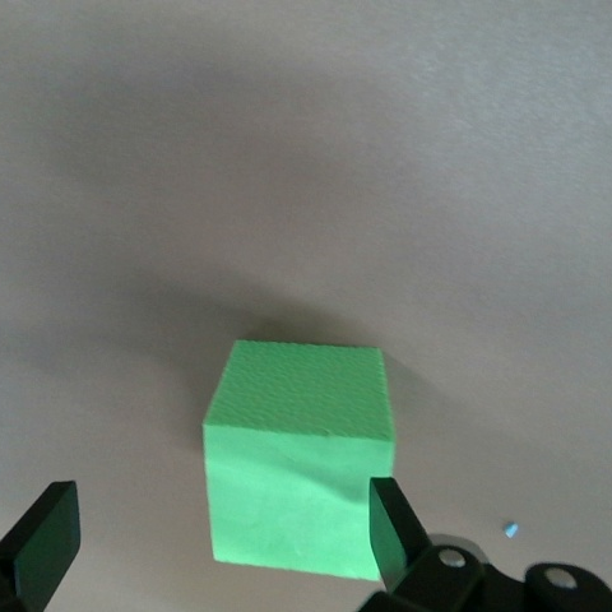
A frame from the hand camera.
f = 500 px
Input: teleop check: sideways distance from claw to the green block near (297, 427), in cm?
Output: right: 2.3
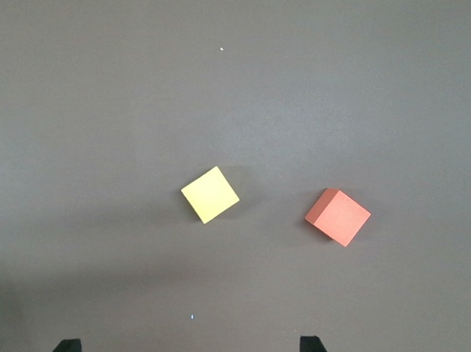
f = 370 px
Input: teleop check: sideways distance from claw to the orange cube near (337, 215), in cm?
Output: right: 19.2
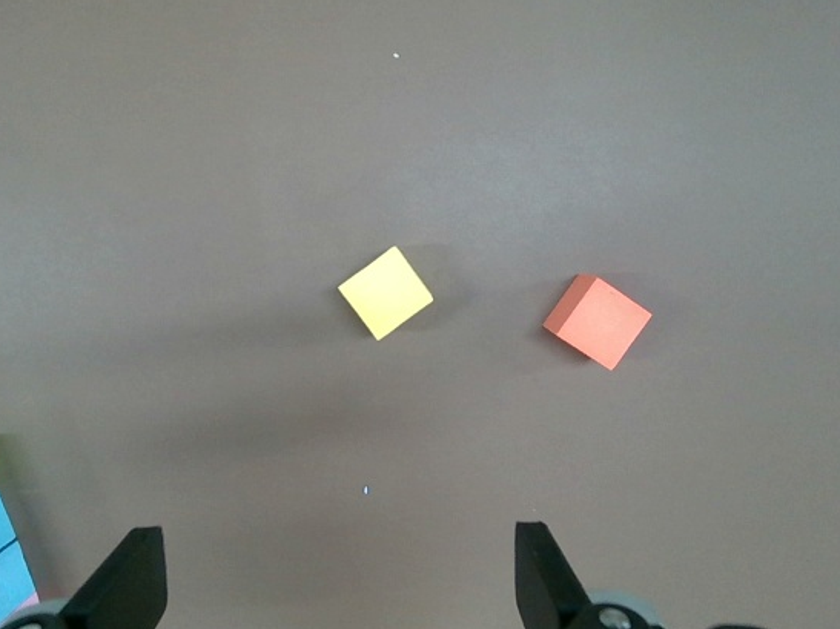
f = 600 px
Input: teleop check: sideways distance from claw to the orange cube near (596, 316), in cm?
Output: right: 20.6
